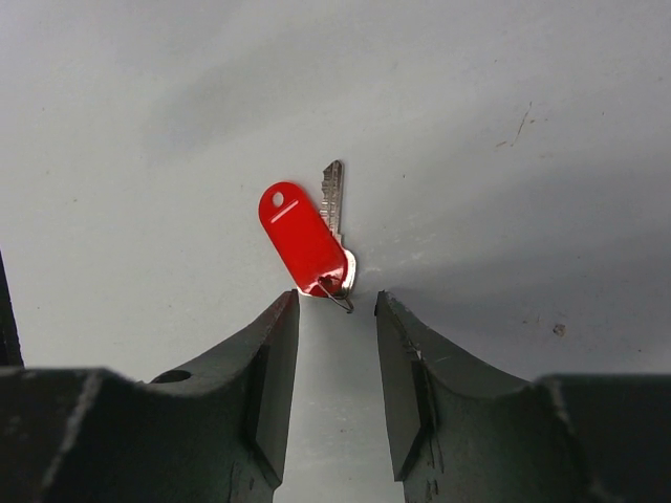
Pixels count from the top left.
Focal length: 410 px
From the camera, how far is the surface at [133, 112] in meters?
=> 0.186 metres.
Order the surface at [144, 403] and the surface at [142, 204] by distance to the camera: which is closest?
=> The surface at [144, 403].
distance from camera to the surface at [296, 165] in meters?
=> 0.163 metres.
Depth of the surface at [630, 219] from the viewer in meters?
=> 0.131 metres.
